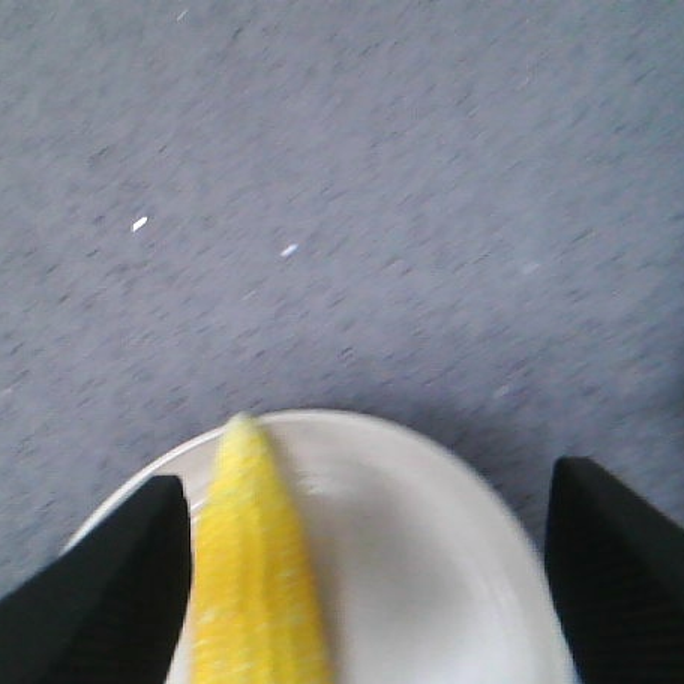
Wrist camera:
In the gripper's forward direction, the gap from the tips to the white plate at <444, 629> measures 11.4 centimetres.
With the gripper as reference, the white plate at <444, 629> sits to the right.
The up/down move of the end effector in its own frame that lines it up with the white plate at <444, 629> is 13.2 centimetres down.
